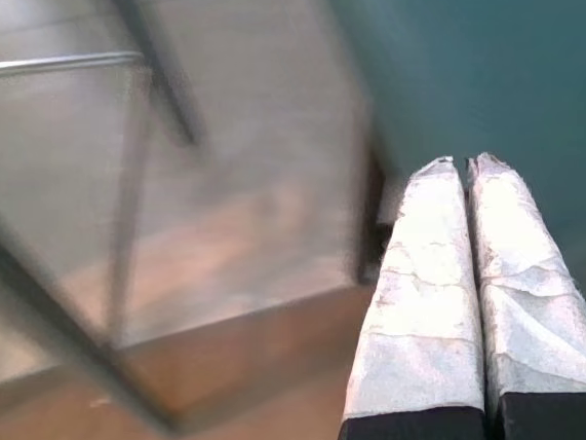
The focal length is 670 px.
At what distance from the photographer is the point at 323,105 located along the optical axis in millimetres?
1033

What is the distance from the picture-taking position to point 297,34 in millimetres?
1118

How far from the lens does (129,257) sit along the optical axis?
941 mm

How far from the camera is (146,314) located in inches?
35.19

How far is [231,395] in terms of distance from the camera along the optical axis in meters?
0.823

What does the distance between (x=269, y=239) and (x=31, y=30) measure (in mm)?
595

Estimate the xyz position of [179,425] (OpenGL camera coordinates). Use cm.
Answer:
(-12.9, -23.9, -81.2)

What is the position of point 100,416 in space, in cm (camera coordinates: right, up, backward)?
(-22.3, -23.2, -83.3)

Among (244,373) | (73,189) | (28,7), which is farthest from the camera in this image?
(28,7)

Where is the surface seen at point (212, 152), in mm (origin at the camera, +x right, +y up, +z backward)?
(-113, 100, -1013)

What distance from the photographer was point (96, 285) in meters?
0.927

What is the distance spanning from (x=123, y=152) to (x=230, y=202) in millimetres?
191

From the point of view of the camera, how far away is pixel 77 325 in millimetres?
568

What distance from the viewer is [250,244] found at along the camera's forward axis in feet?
3.038

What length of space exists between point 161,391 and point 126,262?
19.0 cm

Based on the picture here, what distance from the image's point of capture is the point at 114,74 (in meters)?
1.121

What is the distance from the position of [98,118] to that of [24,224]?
7.75 inches

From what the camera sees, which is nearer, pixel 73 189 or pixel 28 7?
pixel 73 189

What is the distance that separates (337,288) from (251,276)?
114mm

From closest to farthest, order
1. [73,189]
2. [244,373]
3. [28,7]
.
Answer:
1. [244,373]
2. [73,189]
3. [28,7]

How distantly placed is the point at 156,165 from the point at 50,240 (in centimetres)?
17.5

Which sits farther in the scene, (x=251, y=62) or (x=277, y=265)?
(x=251, y=62)
